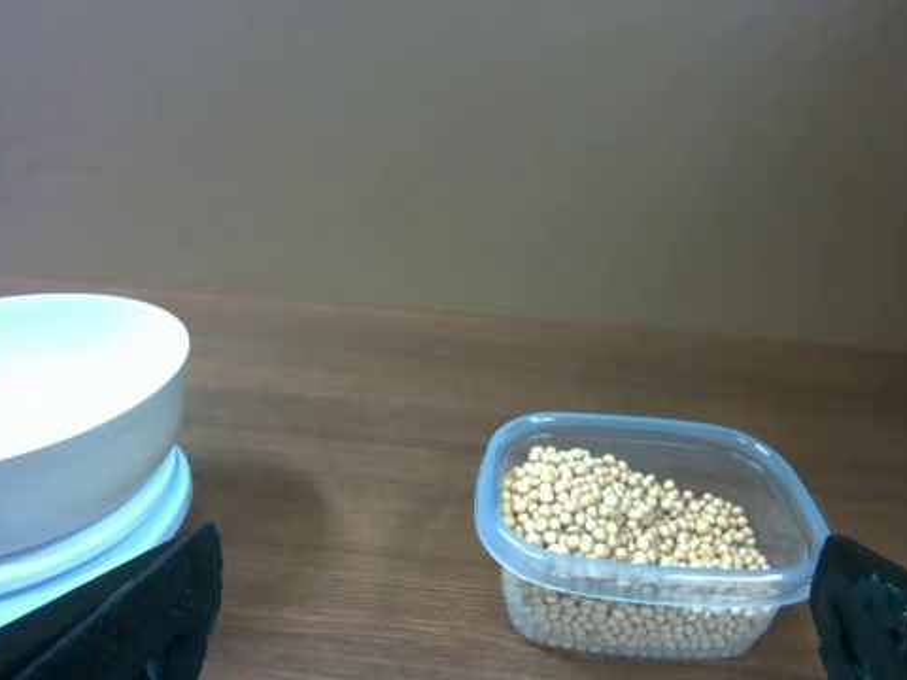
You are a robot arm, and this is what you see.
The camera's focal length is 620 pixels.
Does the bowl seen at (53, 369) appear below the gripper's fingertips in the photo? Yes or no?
No.
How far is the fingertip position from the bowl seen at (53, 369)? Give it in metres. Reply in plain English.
The distance separating the bowl seen at (53, 369) from the fingertips is 0.374 m.
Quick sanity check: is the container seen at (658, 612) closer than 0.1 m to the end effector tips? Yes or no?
No
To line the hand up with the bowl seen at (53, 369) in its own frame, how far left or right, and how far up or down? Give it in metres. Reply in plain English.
The in-plane displacement from the gripper axis to the bowl seen at (53, 369) amounts to 0.272 m to the left and 0.091 m down.
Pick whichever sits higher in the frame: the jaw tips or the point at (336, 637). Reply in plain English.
The jaw tips are higher in the frame.
